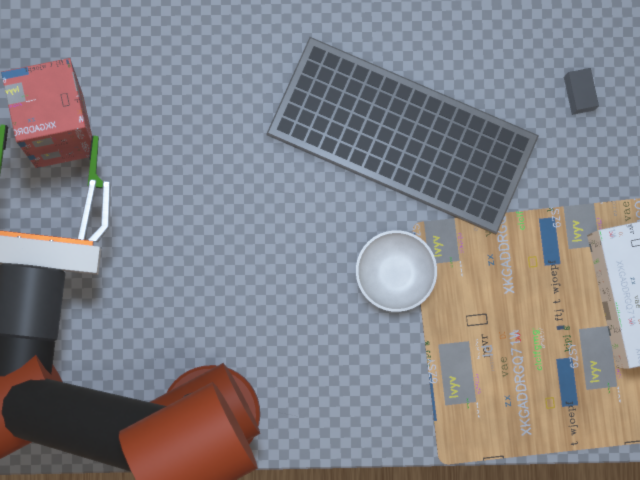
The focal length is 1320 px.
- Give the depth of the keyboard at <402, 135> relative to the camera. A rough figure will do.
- ~158 cm
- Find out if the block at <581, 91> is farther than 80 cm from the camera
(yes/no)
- yes
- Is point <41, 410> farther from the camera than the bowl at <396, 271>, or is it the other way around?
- the bowl at <396, 271>
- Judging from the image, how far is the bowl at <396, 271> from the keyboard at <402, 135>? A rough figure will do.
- ~16 cm
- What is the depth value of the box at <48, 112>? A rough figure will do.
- ~134 cm
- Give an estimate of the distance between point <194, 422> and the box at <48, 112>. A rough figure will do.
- ~38 cm
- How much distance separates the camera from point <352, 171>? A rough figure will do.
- ~158 cm
